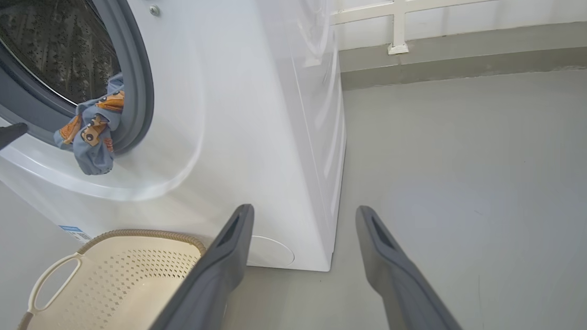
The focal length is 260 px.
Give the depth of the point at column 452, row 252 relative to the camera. 17.1 in
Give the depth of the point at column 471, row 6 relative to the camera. 33.3 in
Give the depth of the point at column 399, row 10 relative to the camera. 32.4 in
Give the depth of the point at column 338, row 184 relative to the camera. 21.3 in
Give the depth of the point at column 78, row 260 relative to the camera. 17.9 in
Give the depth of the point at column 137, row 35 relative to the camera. 9.3 in
